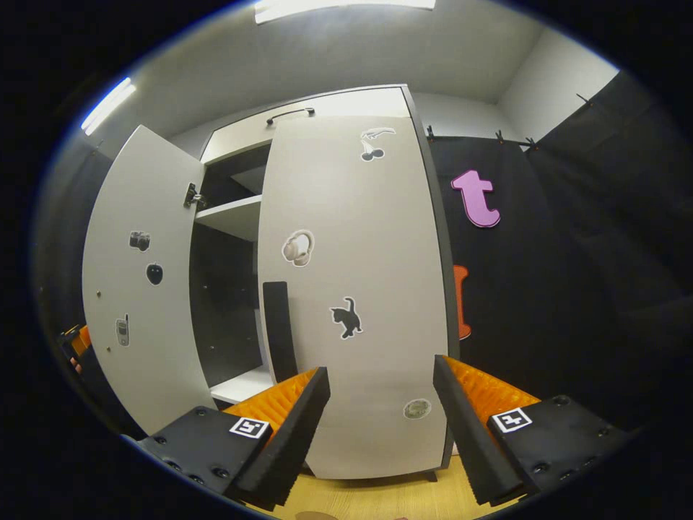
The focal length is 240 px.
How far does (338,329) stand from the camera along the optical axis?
30.5 cm

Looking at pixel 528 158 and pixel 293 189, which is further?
pixel 528 158

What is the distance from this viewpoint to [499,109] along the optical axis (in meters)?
1.375

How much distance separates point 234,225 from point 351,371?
470 millimetres

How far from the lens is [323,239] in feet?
1.100

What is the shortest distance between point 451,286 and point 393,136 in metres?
0.306

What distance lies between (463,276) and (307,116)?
757 millimetres

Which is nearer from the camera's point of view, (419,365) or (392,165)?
(419,365)

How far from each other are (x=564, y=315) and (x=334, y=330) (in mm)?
960

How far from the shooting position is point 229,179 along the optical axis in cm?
57.9

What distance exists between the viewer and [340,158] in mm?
361

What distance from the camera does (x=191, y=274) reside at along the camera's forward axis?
441 mm

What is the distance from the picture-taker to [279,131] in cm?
41.8

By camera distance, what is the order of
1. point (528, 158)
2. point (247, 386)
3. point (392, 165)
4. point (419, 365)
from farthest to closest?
1. point (528, 158)
2. point (247, 386)
3. point (392, 165)
4. point (419, 365)

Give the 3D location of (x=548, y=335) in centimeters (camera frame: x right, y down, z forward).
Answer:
(80.7, 34.8, 61.6)

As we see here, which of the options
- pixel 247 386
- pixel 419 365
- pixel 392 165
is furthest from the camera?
pixel 247 386

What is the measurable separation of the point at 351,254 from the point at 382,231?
0.188 ft

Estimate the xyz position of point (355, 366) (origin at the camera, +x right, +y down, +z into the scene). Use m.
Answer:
(0.009, 0.168, 0.291)

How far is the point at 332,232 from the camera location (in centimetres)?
33.5

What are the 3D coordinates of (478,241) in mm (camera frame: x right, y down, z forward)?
(497, -83, 772)

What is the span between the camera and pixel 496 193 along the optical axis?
0.791 meters

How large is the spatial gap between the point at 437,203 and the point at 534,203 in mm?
820

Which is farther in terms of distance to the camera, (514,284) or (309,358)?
(514,284)
